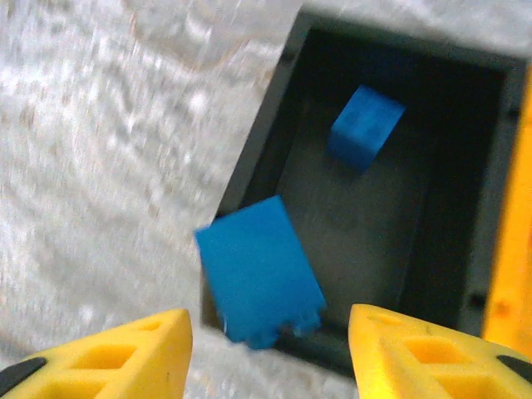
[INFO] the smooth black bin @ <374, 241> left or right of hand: right
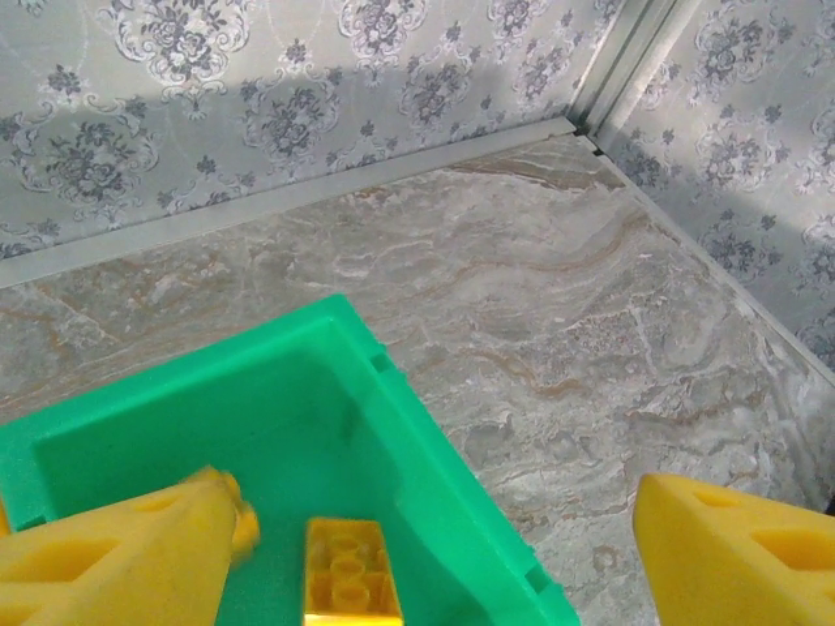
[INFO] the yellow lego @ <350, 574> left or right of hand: left
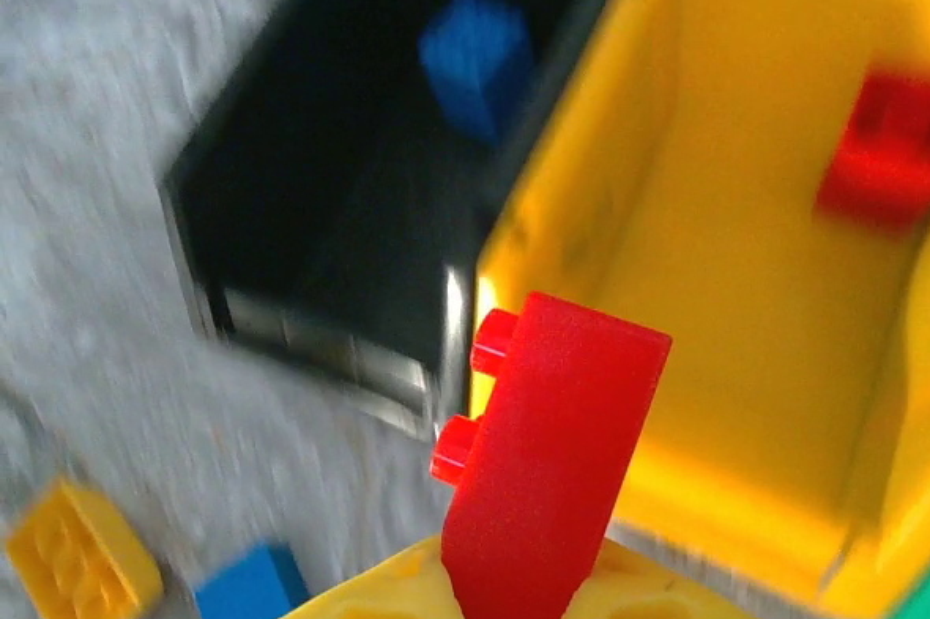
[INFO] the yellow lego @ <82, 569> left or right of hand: left
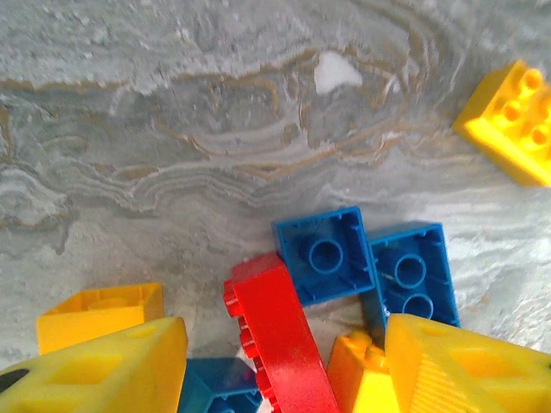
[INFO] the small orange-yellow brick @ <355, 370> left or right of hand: right
